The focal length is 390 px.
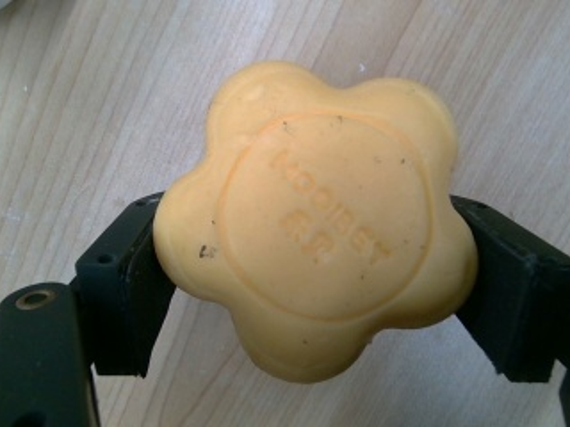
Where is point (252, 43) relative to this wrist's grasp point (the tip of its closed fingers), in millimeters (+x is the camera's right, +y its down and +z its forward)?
(-14, -53, 4)

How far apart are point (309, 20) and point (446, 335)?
10.5 centimetres

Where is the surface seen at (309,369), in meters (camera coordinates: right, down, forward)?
(0.004, 0.027, 0.067)

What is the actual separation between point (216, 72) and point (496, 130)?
85 millimetres

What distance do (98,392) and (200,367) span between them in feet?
0.122

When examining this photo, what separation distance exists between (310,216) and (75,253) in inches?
3.76

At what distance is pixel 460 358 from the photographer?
12.4 centimetres

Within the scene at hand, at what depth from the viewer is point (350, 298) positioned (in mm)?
64

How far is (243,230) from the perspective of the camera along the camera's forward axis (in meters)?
0.063

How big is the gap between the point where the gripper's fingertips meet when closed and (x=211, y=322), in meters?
0.046

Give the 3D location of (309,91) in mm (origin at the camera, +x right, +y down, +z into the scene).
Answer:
(4, -22, 69)

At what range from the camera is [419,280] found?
0.064 m

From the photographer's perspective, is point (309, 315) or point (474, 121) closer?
point (309, 315)

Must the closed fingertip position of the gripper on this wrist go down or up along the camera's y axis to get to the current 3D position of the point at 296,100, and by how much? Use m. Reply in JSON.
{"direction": "up", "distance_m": 0.022}

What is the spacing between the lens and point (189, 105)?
11.8cm

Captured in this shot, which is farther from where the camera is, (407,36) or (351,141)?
(407,36)

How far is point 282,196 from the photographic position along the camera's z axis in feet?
0.208

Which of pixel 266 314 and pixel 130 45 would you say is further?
pixel 130 45

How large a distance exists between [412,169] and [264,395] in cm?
9.6

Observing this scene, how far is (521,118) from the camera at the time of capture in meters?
0.116

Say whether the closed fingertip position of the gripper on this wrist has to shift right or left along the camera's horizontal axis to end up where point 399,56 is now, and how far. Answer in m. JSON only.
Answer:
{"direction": "right", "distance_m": 0.029}

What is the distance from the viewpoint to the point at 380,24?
0.114 metres

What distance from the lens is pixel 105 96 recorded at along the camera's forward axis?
0.118m

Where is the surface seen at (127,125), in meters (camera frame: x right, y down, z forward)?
(-0.050, -0.028, 0.119)
